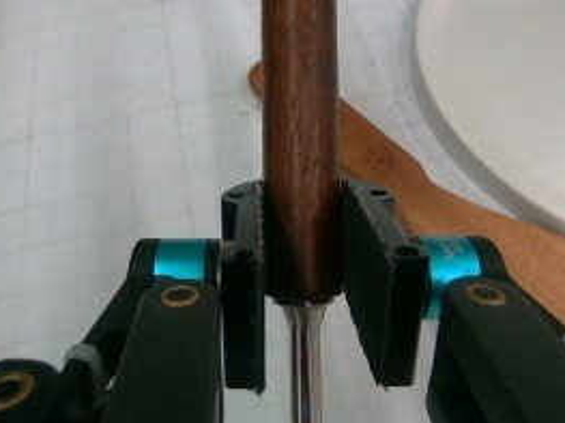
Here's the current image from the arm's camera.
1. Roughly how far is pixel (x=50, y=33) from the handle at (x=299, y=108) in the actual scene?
Approximately 21.3 centimeters.
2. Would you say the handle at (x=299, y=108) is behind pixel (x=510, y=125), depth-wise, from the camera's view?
no
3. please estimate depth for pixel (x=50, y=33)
Its depth is about 24.8 centimeters.
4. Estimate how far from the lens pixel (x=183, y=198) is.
Roughly 19.5 centimeters from the viewpoint.
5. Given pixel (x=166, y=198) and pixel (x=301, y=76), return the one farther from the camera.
Pixel (x=166, y=198) is farther.
